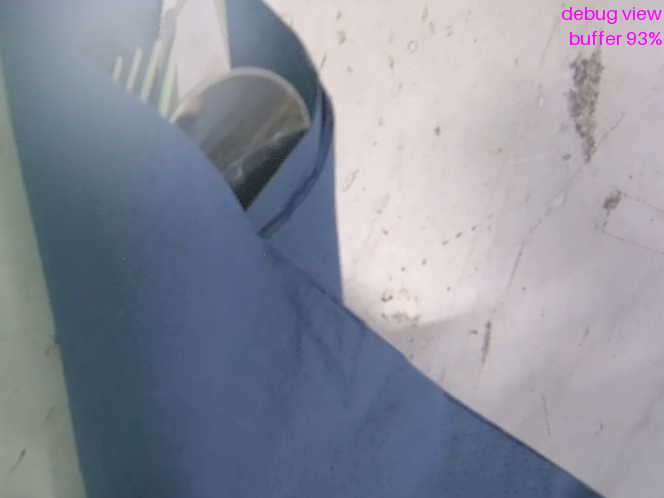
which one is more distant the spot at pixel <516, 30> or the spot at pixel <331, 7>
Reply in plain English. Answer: Of the pair the spot at pixel <516, 30> and the spot at pixel <331, 7>, the one farther out is the spot at pixel <516, 30>.
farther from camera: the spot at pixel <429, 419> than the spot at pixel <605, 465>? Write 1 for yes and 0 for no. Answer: 0
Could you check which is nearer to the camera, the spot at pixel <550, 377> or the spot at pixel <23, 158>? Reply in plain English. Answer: From the camera's viewpoint, the closer of the spot at pixel <550, 377> and the spot at pixel <23, 158> is the spot at pixel <23, 158>.
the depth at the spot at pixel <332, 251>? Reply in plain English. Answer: The spot at pixel <332, 251> appears at a camera distance of 4.4 in.
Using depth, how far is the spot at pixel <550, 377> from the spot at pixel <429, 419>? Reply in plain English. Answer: Measured in 3D, the distance from the spot at pixel <550, 377> to the spot at pixel <429, 419> is 2.4 in.
